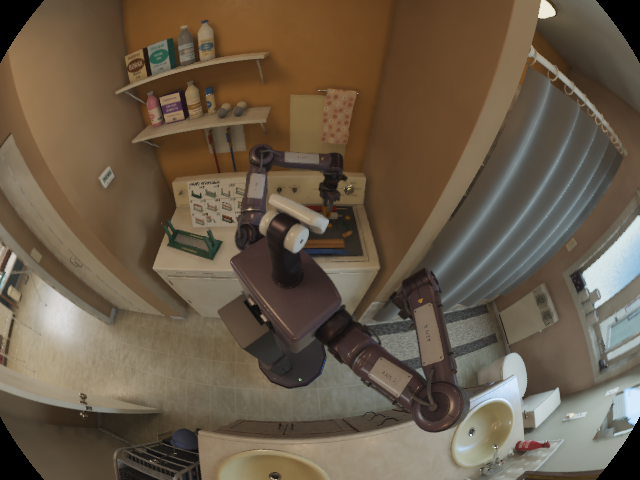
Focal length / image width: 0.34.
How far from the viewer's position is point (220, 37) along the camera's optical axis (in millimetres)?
765

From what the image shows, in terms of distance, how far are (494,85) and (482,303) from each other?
2.52 meters

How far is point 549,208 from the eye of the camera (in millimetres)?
694

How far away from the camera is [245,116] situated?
106.6 centimetres

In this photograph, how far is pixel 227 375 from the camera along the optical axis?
1.51 m

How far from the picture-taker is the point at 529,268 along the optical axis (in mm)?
1337

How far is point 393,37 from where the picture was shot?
0.80m

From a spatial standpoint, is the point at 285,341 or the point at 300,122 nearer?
the point at 285,341

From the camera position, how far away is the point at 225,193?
123.2 centimetres

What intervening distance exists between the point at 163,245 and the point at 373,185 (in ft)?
4.73

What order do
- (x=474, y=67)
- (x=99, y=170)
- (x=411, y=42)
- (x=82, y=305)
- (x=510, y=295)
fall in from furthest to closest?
(x=510, y=295) > (x=82, y=305) > (x=99, y=170) > (x=411, y=42) > (x=474, y=67)

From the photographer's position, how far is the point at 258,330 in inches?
20.38

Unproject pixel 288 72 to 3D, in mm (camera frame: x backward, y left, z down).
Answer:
(-1013, 183, -971)

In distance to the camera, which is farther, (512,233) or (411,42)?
(512,233)

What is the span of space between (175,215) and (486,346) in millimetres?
3186

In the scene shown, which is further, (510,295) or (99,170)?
(510,295)

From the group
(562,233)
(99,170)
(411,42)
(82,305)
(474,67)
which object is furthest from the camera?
(82,305)

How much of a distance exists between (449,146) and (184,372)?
2.36 meters

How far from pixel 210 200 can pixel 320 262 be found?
2.542 feet

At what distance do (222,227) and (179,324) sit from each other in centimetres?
121.9

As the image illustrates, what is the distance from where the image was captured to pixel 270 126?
1291 millimetres

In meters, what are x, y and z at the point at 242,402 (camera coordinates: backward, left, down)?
(-1.380, 0.632, 1.326)

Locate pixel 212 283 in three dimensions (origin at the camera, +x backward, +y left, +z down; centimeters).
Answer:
(-122.3, 65.8, 26.6)
